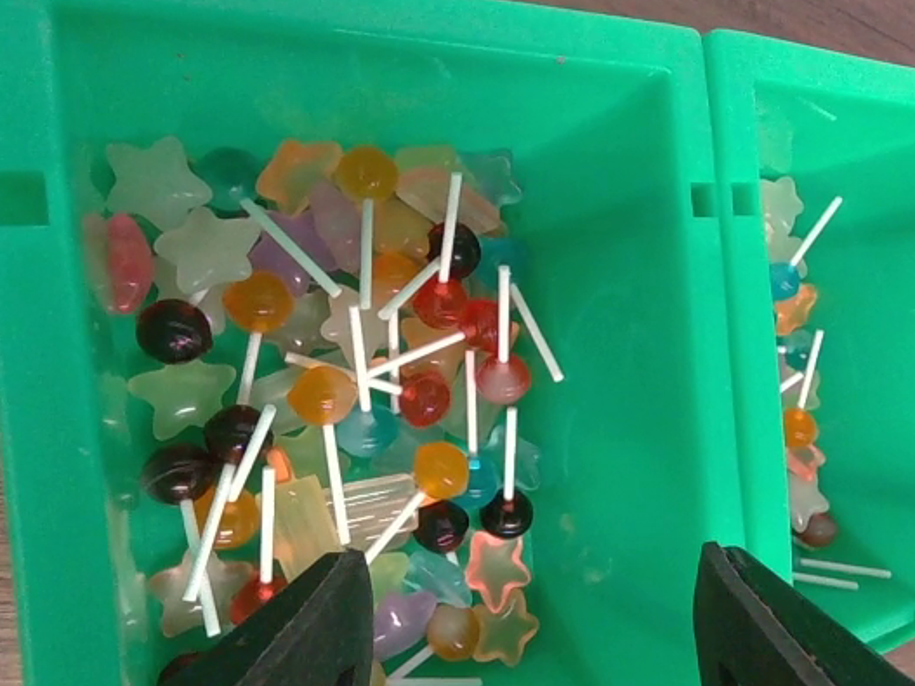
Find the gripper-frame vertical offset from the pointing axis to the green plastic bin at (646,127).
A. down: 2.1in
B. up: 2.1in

B

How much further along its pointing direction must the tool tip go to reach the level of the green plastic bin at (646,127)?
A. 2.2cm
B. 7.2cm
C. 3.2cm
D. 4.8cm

B

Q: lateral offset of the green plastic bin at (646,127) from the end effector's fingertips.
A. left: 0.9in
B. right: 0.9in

B

